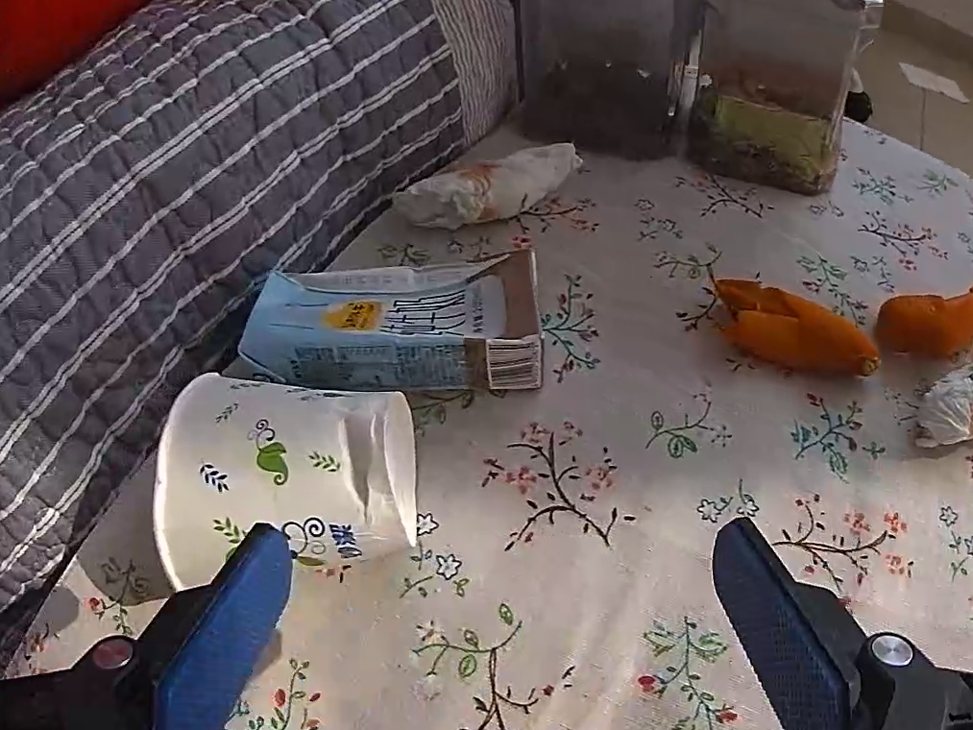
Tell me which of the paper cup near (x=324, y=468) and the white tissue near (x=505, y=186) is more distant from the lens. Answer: The white tissue is the farther one.
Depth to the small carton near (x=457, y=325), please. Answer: 22.9 cm or so.
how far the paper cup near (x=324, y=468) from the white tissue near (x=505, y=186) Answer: About 17.6 cm apart.
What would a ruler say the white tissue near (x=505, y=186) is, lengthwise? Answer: Probably 9.8 cm.
